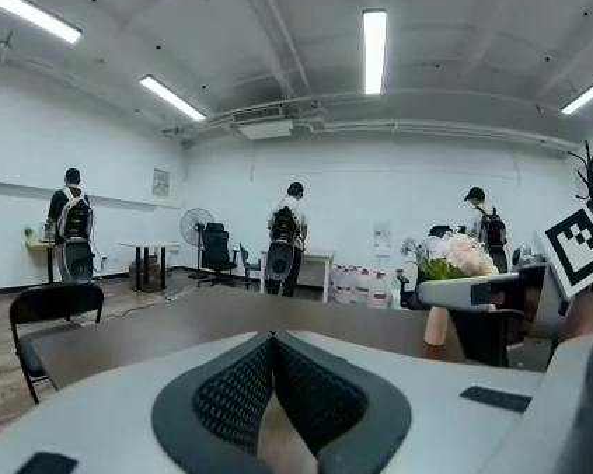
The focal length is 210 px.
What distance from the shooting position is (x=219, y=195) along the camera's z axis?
3.948 m

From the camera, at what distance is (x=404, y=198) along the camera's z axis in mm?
3198

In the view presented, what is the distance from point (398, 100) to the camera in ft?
9.991

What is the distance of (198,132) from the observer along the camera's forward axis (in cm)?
384.3

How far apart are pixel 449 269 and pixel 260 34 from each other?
2772 millimetres

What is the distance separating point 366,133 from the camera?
11.016ft

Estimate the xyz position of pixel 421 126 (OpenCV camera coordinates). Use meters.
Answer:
(1.899, -1.604, 2.764)

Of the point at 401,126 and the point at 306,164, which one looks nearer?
the point at 401,126

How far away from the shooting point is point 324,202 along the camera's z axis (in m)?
3.504

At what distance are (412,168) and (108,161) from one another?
4.882 meters

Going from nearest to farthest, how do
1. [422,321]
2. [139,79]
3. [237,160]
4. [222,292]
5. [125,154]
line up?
[422,321] < [222,292] < [139,79] < [125,154] < [237,160]

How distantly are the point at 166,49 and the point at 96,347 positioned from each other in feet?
10.765

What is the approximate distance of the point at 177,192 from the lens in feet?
13.078

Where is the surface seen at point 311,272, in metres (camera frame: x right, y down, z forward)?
(0.263, 0.601, 3.560)

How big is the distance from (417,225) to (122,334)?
359.8 cm

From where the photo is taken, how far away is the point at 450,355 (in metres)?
0.444

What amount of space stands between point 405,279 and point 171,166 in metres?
4.440

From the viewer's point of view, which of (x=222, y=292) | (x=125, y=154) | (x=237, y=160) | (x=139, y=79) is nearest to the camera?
(x=222, y=292)

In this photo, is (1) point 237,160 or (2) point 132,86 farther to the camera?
(1) point 237,160

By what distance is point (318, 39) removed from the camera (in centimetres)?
206.2

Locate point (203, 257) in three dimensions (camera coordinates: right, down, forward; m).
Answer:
(-1.475, 0.338, 3.190)

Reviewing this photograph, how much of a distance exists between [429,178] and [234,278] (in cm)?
369.2
